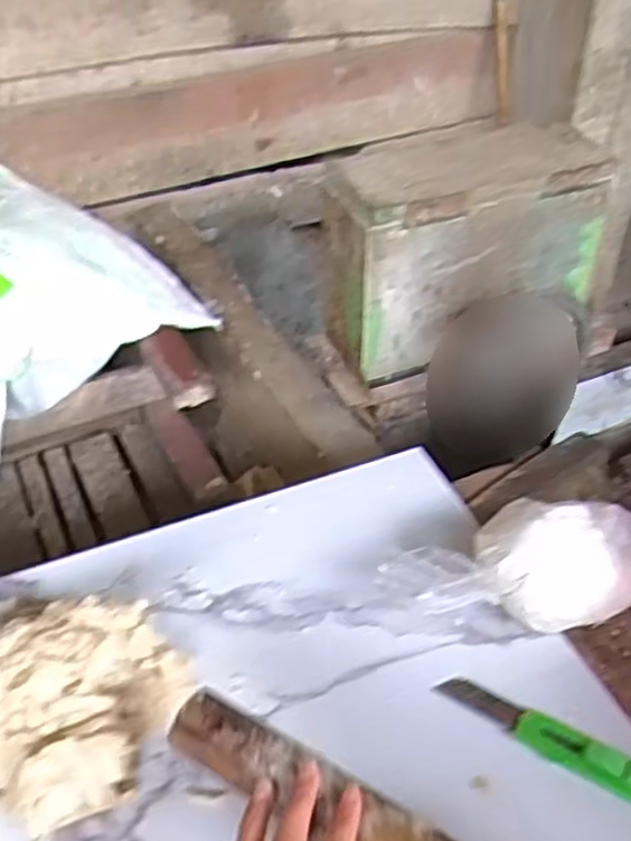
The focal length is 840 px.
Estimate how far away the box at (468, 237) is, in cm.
106.9
